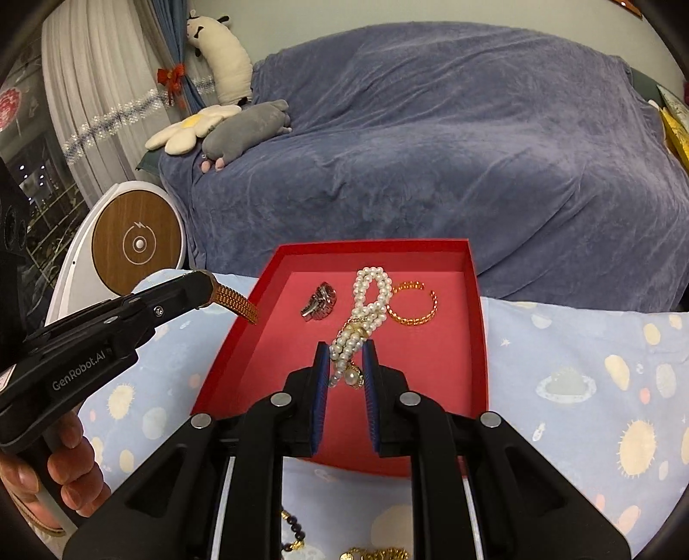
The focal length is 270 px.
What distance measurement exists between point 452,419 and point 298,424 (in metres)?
0.048

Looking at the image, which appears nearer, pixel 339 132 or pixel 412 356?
pixel 412 356

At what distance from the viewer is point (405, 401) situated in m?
0.076

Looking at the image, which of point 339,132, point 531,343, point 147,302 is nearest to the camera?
point 147,302

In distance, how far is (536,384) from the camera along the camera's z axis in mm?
179

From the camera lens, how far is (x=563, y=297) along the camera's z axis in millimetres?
557

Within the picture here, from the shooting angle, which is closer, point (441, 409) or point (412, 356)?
point (441, 409)

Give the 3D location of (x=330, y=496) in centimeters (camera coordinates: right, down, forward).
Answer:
(-1.2, 17.5, 16.1)

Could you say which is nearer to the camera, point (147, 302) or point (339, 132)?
point (147, 302)

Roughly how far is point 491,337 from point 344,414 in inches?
6.24

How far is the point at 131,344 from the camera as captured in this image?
7.4 cm

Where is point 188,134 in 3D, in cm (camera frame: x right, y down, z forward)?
(-70.1, -65.0, 90.9)

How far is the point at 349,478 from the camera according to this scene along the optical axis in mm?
171

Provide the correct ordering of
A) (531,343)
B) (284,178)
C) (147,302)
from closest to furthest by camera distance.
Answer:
(147,302)
(531,343)
(284,178)

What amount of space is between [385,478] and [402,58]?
3.946 ft

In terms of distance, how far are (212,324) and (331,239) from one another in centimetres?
55.5

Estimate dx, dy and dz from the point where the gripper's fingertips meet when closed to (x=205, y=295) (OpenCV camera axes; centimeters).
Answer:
(-8.0, -2.7, 0.6)

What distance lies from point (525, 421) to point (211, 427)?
0.227m

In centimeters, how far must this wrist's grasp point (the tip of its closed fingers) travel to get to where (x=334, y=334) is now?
15.5

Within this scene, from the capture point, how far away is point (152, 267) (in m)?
0.897

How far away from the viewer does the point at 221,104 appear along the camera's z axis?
4.232 feet

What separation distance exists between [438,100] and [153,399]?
112.4 centimetres

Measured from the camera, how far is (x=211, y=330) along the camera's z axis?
322 millimetres

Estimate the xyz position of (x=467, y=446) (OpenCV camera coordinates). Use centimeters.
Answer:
(3.7, 5.0, 6.1)

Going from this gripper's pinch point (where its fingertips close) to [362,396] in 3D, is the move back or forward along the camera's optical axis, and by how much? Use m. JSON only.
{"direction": "forward", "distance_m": 0.095}

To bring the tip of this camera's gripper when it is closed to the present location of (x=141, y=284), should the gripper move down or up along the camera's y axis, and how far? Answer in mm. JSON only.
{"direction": "up", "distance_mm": 26}

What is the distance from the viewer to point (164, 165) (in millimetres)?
901
